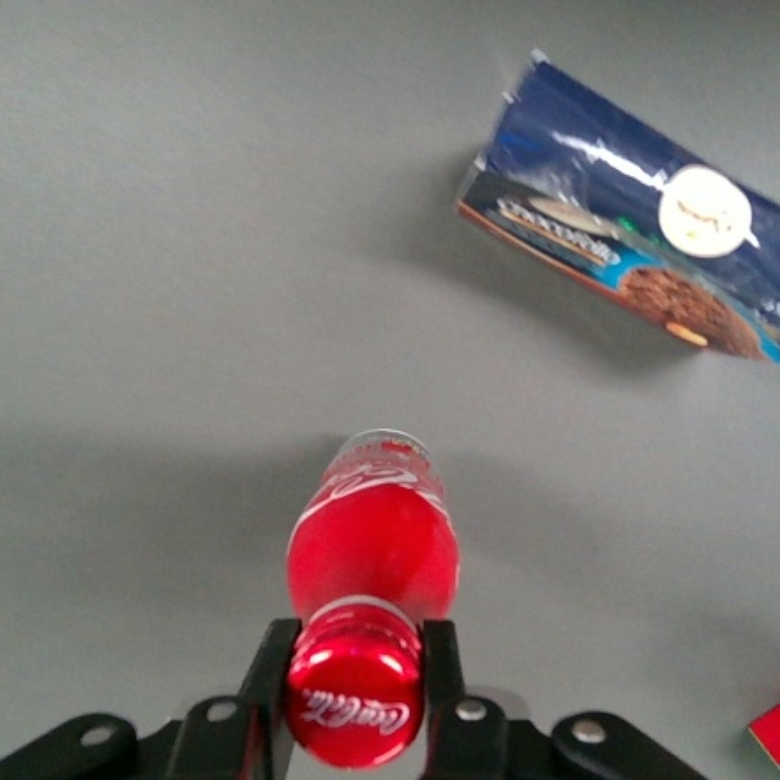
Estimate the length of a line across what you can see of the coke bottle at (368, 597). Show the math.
Real size ~ 4.4 cm
Edge pixels: (291, 597), (452, 599)
Apparent size = sqrt((452 - 291)**2 + (599 - 597)**2) = 161 px
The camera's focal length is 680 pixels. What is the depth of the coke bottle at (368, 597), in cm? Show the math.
Depth = focal length * real size / apparent size = 680 * 4.4 / 161 = 18.6 cm
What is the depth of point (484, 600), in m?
0.394
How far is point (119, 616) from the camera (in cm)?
39.9
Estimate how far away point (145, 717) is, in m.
0.409
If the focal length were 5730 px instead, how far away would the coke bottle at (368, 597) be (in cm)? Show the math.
Depth = focal length * real size / apparent size = 5730 * 4.4 / 161 = 156.6 cm
